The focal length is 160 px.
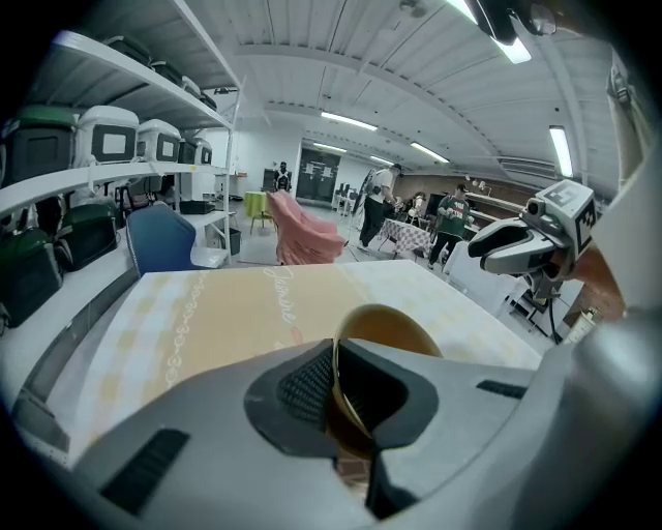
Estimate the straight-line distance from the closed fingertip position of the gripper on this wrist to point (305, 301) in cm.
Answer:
17.1

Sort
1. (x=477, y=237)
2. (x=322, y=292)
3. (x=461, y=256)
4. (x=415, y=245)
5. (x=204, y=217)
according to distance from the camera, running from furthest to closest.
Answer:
(x=415, y=245), (x=461, y=256), (x=204, y=217), (x=322, y=292), (x=477, y=237)

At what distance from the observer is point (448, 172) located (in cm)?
388.0

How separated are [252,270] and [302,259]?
1.008m

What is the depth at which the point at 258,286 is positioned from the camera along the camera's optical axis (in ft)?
0.921

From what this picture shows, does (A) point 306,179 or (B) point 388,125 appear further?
(A) point 306,179

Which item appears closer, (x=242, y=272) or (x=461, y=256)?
(x=242, y=272)

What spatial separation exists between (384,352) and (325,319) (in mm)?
169

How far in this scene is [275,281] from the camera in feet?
1.008

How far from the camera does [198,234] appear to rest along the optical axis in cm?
150.3

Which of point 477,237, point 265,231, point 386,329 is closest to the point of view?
point 386,329

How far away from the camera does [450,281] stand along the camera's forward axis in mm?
1770

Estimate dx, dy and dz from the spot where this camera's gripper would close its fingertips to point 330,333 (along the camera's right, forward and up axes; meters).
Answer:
(-0.011, 0.109, -0.050)

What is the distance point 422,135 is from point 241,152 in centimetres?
489.3

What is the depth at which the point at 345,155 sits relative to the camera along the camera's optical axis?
4.747 metres

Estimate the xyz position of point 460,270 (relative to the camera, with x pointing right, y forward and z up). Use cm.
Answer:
(159.3, 162.6, -8.6)

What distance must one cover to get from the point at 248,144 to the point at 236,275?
5.240m

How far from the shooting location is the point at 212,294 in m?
0.231

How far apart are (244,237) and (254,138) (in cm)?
344.3

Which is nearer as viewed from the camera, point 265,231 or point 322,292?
point 322,292

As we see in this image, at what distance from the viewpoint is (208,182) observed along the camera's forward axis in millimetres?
3657

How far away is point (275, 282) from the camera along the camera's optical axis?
0.304 metres

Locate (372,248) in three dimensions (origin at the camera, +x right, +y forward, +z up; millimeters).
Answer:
(824, 3122, 303)

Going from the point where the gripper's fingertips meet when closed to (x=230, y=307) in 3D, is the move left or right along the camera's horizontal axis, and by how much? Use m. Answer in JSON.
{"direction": "left", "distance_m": 0.170}

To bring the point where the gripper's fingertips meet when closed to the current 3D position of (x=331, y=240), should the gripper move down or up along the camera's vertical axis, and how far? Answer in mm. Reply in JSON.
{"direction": "up", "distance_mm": 239}

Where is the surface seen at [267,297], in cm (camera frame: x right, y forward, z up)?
(-11.4, 25.9, -5.9)

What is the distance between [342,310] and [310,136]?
19.247 feet
